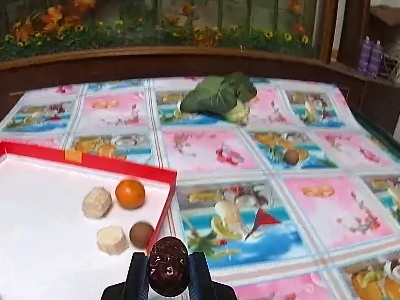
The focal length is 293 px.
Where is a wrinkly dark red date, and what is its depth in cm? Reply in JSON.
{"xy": [168, 266], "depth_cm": 11.1}
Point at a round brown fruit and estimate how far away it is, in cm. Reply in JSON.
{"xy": [141, 235], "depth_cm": 28.5}
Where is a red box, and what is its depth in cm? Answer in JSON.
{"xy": [89, 158], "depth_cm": 38.4}
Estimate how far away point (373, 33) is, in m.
1.253
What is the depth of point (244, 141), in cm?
49.0
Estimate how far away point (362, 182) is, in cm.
40.3
